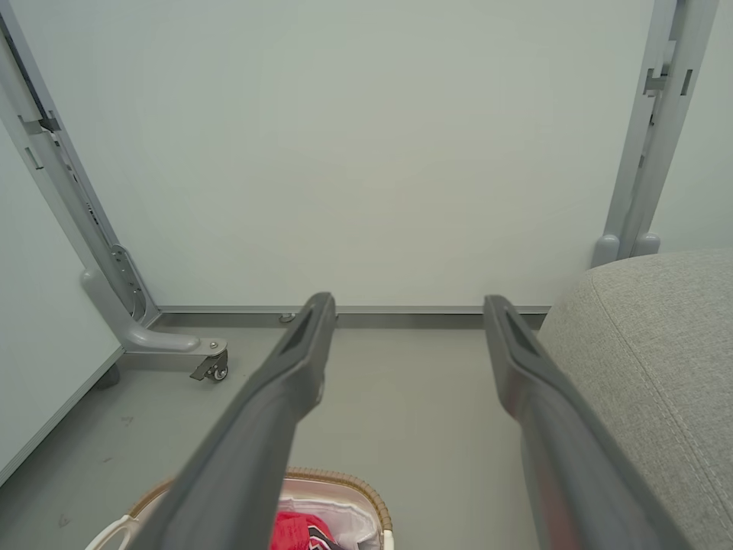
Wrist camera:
Input: What distance is there between the surface at column 469, row 354 and the surface at column 643, row 55?
A: 0.28 m B: 0.57 m
Output: B
Input: Depth reading at the surface at column 702, row 406?
A: 0.12 m B: 0.23 m C: 0.07 m D: 0.43 m
Output: B
Input: Please compute the straight-line distance between the surface at column 645, row 72 and the surface at column 492, row 53.
A: 0.74 m B: 1.32 m C: 0.23 m D: 0.41 m
Output: C
Input: When you look at this photo, can you tell me which of the two, the surface at column 594, row 211 or the surface at column 643, row 55, is positioned farther away from the camera that took it?
A: the surface at column 594, row 211 B: the surface at column 643, row 55
Output: A
Input: Estimate the distance between the camera and the surface at column 469, row 354.
A: 1.35 m B: 0.75 m
Output: B
